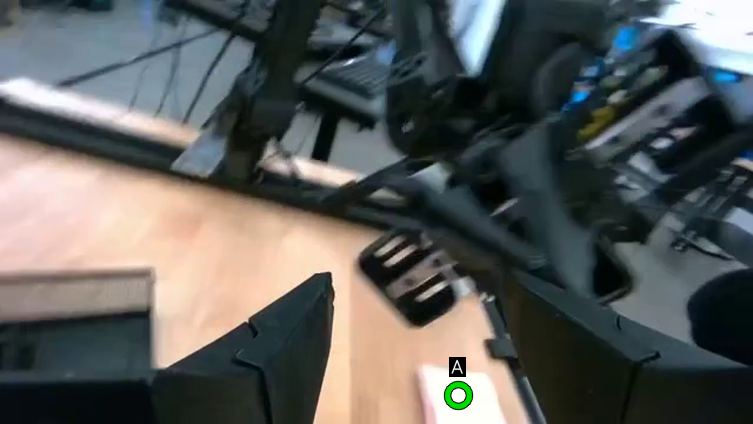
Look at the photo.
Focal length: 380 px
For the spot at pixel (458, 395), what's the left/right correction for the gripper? right: 6.2 centimeters
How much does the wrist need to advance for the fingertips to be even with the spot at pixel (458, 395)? 17.6 centimeters
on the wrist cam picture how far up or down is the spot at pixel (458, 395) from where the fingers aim down: 21.8 centimeters
